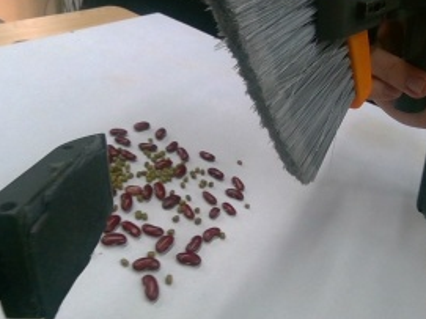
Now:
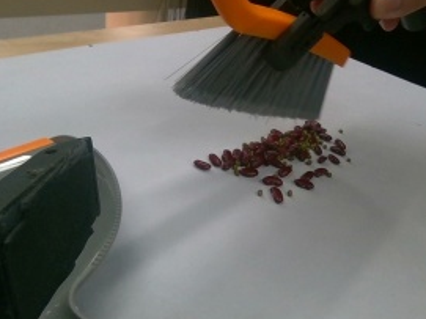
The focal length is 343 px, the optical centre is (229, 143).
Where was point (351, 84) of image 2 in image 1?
hidden
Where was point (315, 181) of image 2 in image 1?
[204, 251]
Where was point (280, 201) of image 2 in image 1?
[154, 298]
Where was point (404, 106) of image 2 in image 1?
hidden
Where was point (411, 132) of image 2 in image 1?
hidden
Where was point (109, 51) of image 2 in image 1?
out of view
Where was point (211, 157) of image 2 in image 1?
hidden
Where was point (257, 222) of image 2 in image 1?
out of view
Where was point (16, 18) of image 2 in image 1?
out of view
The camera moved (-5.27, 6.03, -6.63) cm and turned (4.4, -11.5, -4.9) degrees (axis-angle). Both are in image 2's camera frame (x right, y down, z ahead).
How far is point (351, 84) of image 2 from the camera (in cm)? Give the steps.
Same point in image 1: hidden, so can't triangulate
Estimated depth ≈ 52.2 cm
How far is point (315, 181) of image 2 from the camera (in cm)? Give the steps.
Same point in image 1: (204, 251)
Lens distortion: small
Corrected for the turn = (204, 251) rotated by (-4.4, 11.5, 4.9) degrees = (263, 281)
Shift in y = 281 - 181 = 100 px
Pixels from centre = 281 - 143 = 138 px
Depth = (focal length * move down - pixels from centre * move ahead) / shift = (343 * 6.03 - 138 * (-6.63)) / 100 = (2068.29 - (-914.94)) / 100 = 2983.23 / 100 = 29.8 cm
